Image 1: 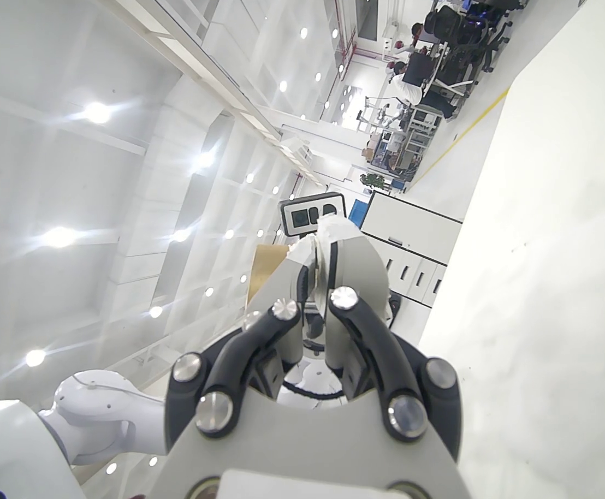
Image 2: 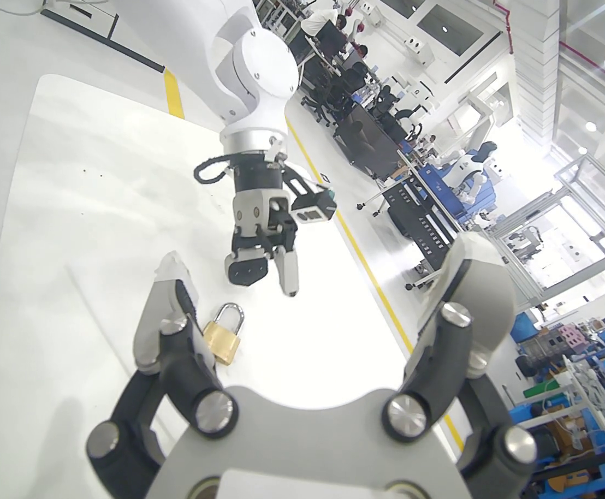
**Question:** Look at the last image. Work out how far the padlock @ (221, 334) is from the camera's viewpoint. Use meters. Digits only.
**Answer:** 0.31

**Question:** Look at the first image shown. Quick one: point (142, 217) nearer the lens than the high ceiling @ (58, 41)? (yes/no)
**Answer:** no

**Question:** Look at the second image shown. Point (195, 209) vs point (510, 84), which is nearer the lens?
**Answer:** point (195, 209)

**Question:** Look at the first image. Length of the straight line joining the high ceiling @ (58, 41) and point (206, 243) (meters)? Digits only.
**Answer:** 3.36

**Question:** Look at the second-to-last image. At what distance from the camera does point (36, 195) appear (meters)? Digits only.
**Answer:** 2.31

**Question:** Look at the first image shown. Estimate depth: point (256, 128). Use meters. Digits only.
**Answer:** 4.62

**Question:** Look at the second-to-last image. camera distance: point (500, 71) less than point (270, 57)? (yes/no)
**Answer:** yes

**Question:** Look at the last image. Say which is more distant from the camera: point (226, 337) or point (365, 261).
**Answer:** point (365, 261)

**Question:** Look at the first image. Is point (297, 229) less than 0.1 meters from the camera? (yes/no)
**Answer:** no

